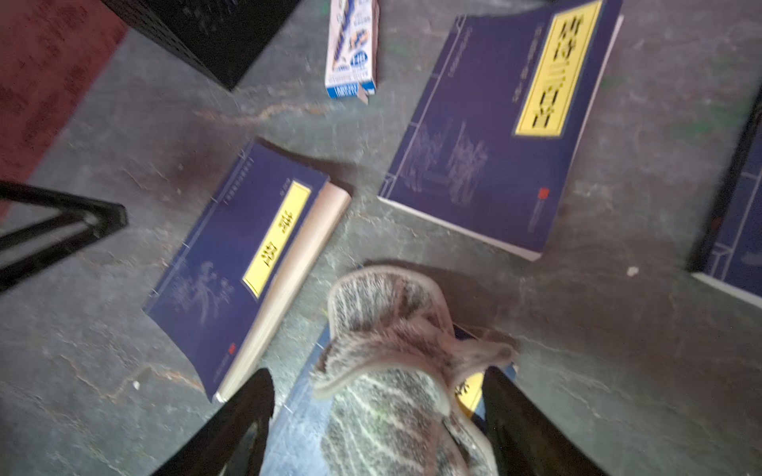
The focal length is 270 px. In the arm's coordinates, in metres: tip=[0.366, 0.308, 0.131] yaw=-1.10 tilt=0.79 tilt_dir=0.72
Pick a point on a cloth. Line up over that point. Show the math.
Cloth: pixel (391, 371)
Going straight down, the gripper lands at: (402, 364)
Error right in the image ≈ -0.007 m
Error up in the image ≈ -0.004 m
Image right, in the arm's axes = (cos(yaw), sin(yaw)) = (cos(-1.10), sin(-1.10)) = (0.454, -0.891)
Image up, in the arm's axes = (-sin(yaw), cos(yaw)) = (0.891, 0.454)
Move = error right × image right + error up × image up = -0.007 × (0.454, -0.891) + (-0.004) × (0.891, 0.454) = (-0.007, 0.004) m
Goal = tip + move = (0.366, 0.308) + (-0.007, 0.004) = (0.359, 0.312) m
Length of the move = √((-0.007)² + 0.004²) = 0.008 m
Lined up before the move (within 0.02 m)? 0.008 < 0.02, so yes
